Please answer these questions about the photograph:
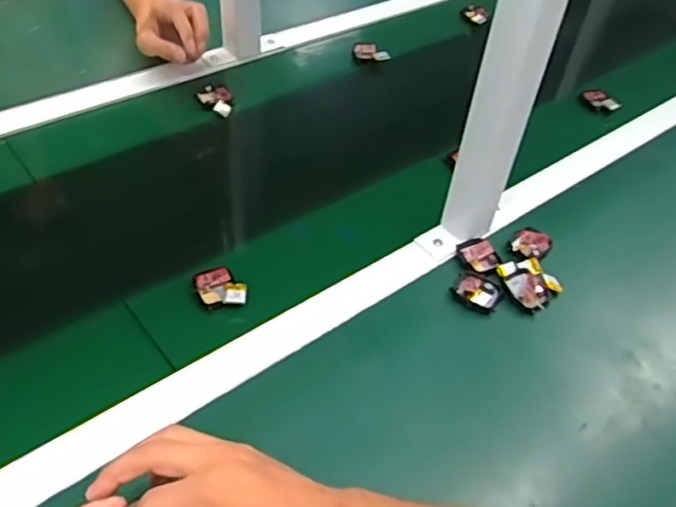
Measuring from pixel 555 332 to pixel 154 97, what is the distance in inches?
21.08

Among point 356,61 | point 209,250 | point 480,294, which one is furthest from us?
point 209,250

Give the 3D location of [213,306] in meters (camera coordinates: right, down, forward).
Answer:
(-0.113, 0.049, 0.591)

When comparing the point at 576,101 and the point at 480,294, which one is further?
the point at 576,101

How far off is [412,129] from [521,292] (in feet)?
1.338

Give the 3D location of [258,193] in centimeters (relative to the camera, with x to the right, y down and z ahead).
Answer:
(-12.9, -9.8, 104.6)

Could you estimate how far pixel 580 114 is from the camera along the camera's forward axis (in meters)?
0.852

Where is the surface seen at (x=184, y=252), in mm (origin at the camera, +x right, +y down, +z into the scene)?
(-312, -3, 1321)

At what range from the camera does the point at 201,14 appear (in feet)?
2.483

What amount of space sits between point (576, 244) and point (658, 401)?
6.80 inches

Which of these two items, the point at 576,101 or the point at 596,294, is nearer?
the point at 596,294

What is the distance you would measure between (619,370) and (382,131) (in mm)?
524

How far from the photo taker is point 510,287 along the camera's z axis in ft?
2.052

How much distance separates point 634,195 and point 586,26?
739 mm

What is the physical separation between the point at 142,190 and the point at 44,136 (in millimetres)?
506

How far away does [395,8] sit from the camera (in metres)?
0.778

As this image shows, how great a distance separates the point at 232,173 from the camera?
1.017 meters

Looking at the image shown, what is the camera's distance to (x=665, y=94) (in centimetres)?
137.1

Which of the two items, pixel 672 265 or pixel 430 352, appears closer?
pixel 430 352

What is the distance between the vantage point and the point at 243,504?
0.376 meters

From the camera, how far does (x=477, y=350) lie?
1.973 feet

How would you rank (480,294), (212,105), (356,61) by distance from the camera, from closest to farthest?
(480,294) → (212,105) → (356,61)

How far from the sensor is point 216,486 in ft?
1.239
